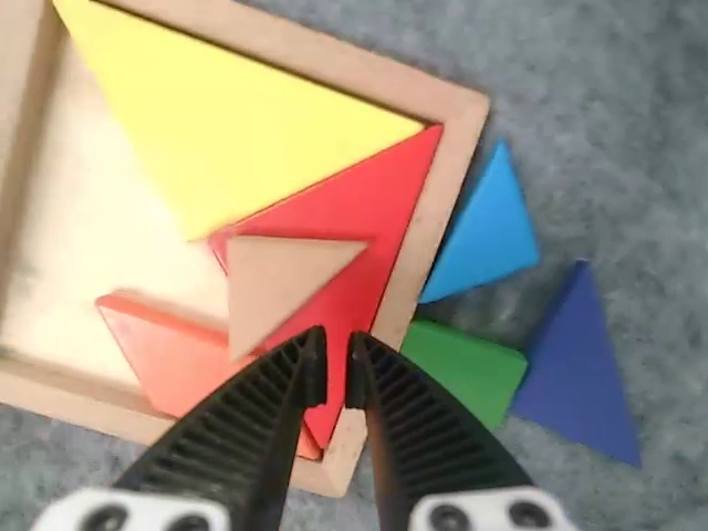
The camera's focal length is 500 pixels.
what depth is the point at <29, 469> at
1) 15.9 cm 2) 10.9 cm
1
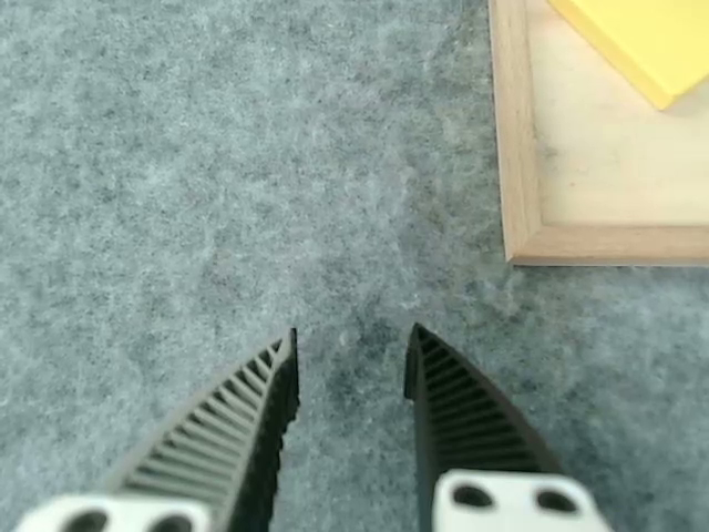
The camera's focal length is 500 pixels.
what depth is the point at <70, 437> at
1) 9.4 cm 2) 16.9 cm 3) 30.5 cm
2
